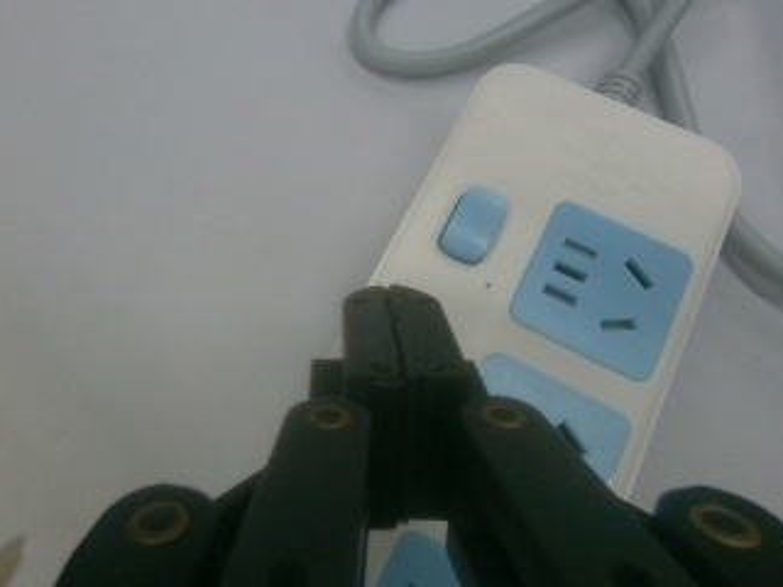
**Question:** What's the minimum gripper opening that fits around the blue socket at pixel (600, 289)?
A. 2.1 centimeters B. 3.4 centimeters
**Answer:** B

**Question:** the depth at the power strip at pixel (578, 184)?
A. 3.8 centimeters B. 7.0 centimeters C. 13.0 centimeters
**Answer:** C

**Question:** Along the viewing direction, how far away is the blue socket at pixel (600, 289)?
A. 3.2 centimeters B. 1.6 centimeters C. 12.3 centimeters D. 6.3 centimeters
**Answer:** C

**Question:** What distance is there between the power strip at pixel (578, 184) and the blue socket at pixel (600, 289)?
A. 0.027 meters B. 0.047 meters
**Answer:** A

